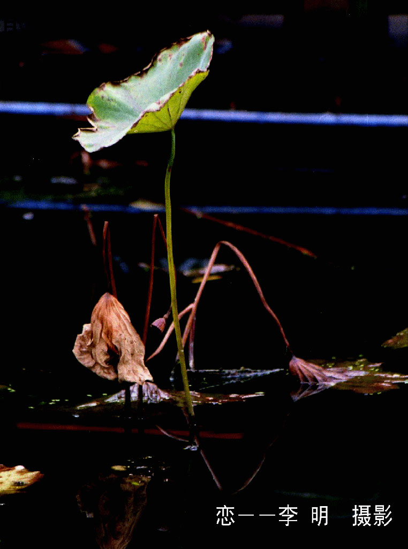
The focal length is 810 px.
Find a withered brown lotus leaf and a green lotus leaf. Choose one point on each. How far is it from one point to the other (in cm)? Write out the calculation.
Withered brown lotus leaf: at (112, 344), depth ≈ 148.9 cm
Green lotus leaf: at (148, 94), depth ≈ 150.1 cm
Gap across the image ≈ 46.7 cm
Depth gap = 150.1 - 148.9 = 1.2 cm
Distance = √(gap across the image² + depth gap²) = √(46.7² + 1.2²) = 46.7 cm
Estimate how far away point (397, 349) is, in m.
1.960
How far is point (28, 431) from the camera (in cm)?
147.3
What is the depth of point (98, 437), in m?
1.439
